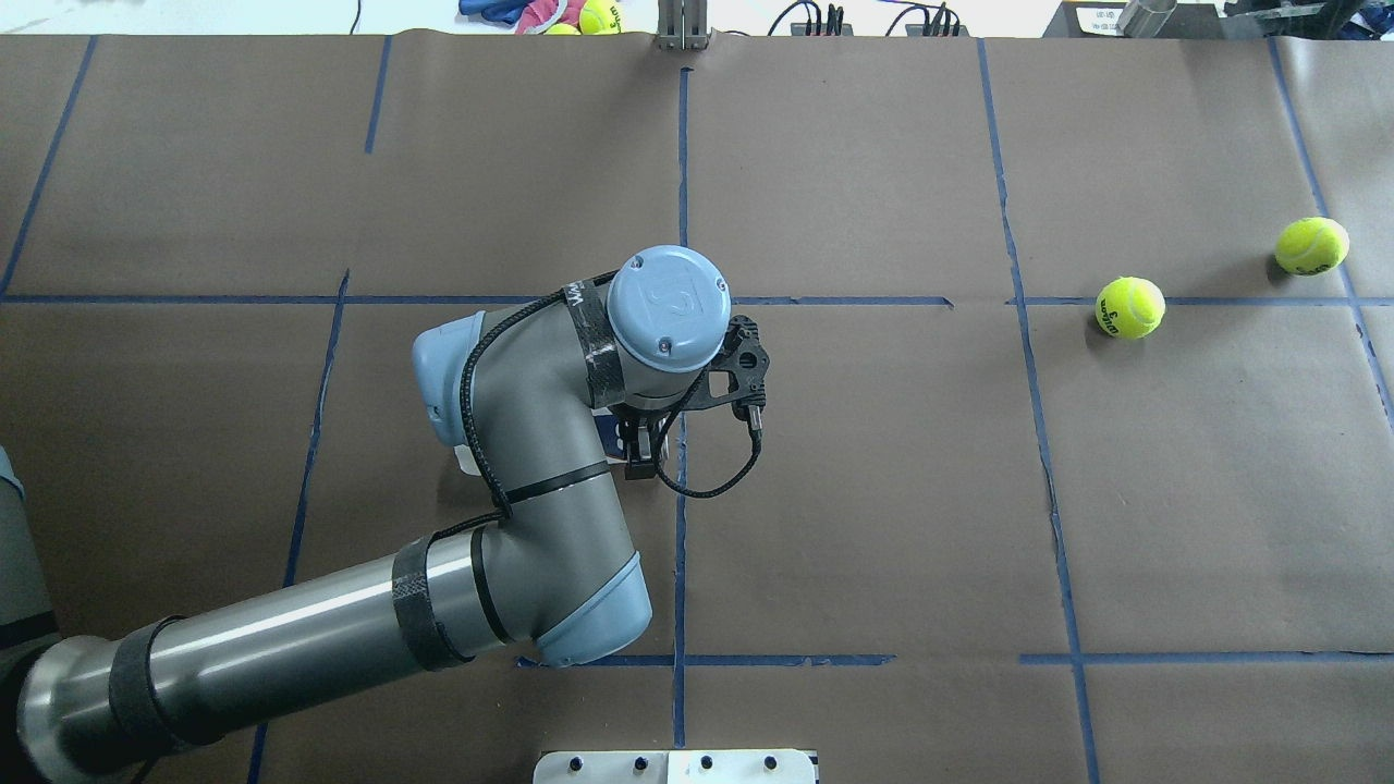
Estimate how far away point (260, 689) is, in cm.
43.9
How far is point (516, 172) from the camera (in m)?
0.961
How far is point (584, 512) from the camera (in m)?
0.451
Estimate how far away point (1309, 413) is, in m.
0.854
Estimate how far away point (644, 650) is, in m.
0.760
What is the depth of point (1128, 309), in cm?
83.6
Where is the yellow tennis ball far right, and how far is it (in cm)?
(1313, 245), 87.1 cm
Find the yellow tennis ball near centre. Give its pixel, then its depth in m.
(1126, 307), 0.836 m
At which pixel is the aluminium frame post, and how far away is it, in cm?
(682, 24), 99.2 cm
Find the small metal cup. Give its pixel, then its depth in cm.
(1138, 19), 108.0 cm
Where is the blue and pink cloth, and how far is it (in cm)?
(532, 17), 116.6 cm
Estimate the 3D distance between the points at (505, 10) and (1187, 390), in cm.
107.6
